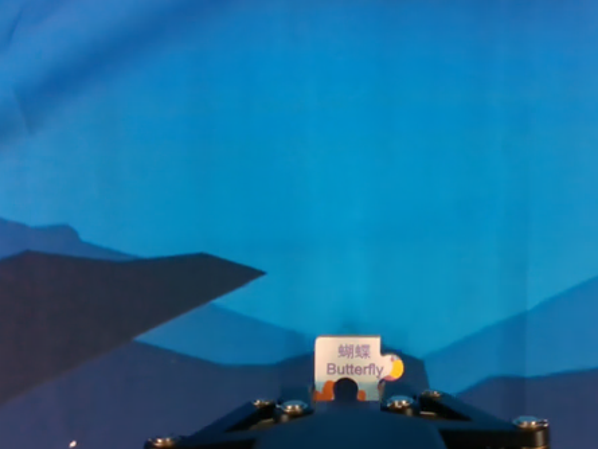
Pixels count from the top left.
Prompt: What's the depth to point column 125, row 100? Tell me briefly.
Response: From the viewpoint of this photo, point column 125, row 100 is 0.263 metres away.

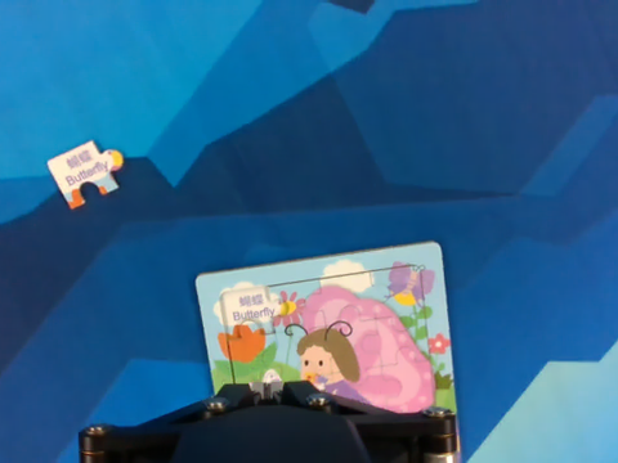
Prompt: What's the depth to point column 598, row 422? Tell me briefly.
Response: From the viewpoint of this photo, point column 598, row 422 is 0.381 metres away.

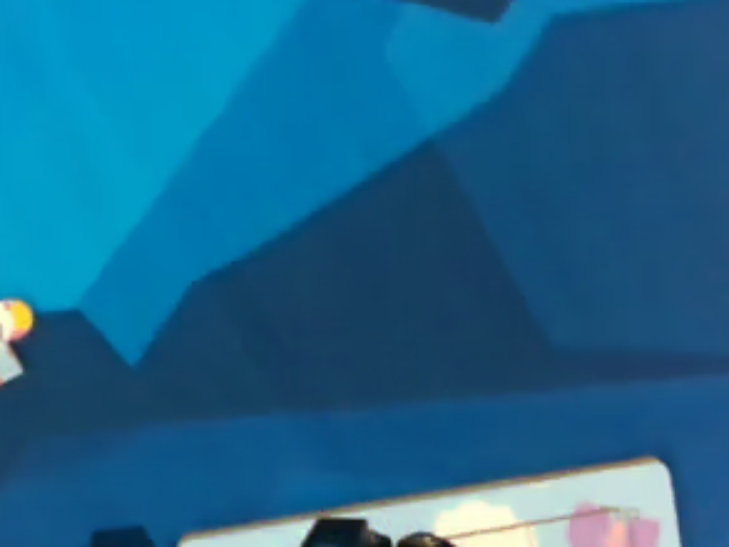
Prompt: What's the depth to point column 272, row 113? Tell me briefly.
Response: From the viewpoint of this photo, point column 272, row 113 is 0.326 metres away.

